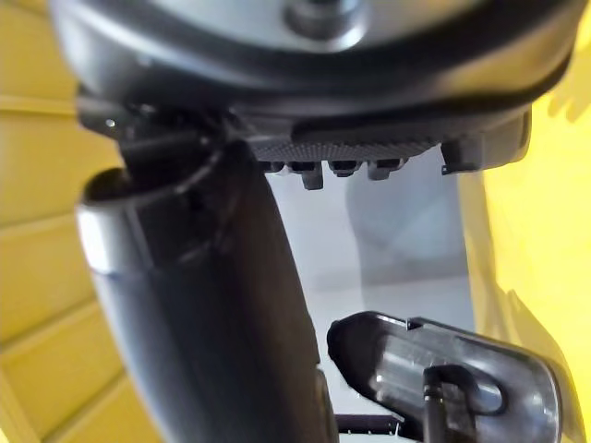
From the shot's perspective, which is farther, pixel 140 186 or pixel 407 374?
pixel 407 374

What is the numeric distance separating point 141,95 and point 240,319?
49mm

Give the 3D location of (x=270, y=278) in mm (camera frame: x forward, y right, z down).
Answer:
(69, -8, 13)

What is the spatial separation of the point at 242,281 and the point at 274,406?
0.112ft

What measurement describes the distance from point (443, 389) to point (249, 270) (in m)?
0.310

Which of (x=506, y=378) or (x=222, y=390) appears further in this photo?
(x=506, y=378)

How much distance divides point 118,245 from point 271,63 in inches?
1.68

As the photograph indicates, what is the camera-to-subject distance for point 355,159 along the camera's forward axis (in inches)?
3.53

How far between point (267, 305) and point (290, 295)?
1.1 centimetres

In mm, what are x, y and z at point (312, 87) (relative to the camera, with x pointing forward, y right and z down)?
(53, 2, -27)

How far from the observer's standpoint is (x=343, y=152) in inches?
3.13

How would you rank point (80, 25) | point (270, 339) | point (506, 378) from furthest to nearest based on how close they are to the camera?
point (506, 378) > point (270, 339) > point (80, 25)

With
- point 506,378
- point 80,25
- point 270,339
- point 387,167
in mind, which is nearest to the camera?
point 80,25

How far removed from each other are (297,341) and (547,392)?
0.285m

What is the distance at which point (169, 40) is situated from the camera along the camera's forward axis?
0.048 m

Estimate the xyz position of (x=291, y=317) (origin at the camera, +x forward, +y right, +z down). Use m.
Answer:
(0.075, -0.003, 0.024)

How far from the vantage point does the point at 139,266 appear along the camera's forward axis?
0.053 meters

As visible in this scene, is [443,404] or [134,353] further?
[443,404]

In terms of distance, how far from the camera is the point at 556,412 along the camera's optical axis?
230mm

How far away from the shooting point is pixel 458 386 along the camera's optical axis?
0.280 metres

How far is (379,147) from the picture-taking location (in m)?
0.075

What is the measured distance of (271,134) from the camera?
0.207ft

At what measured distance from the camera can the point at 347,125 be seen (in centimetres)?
6.2
